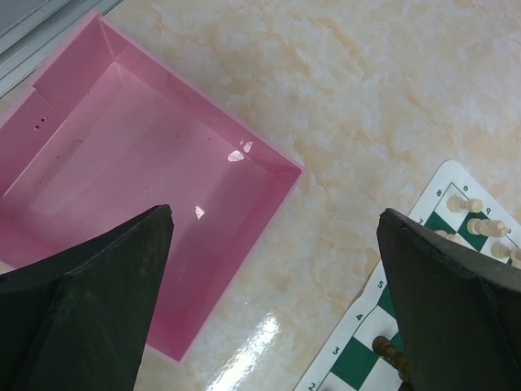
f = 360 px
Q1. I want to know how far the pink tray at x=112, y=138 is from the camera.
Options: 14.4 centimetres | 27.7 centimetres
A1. 27.7 centimetres

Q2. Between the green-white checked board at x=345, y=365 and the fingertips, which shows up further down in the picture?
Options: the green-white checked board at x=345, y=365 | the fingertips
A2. the green-white checked board at x=345, y=365

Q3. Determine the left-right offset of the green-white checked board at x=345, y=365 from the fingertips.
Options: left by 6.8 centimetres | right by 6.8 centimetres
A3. right by 6.8 centimetres

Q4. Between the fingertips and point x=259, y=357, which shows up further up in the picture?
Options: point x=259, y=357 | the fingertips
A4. the fingertips

